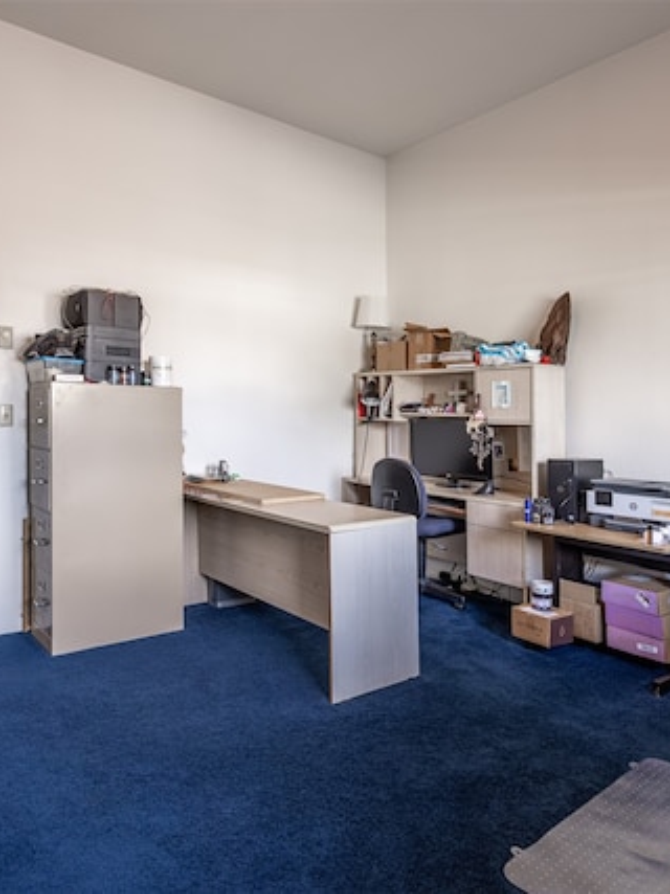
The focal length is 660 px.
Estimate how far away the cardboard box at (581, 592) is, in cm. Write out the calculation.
Opposite edges: (558, 592), (599, 592)
True size: about 21.7 cm
Size in pixels = 599 - 558 = 41 px
Distance = focal length * true size / size in pixels = 660 * 21.7 / 41 = 349.3 cm
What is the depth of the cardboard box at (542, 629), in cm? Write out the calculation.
Opposite edges: (510, 624), (573, 630)
True size: about 32.9 cm
Size in pixels = sqrt((573 - 510)^2 + (630 - 624)^2) = 63 px
Distance = focal length * true size / size in pixels = 660 * 32.9 / 63 = 344.7 cm
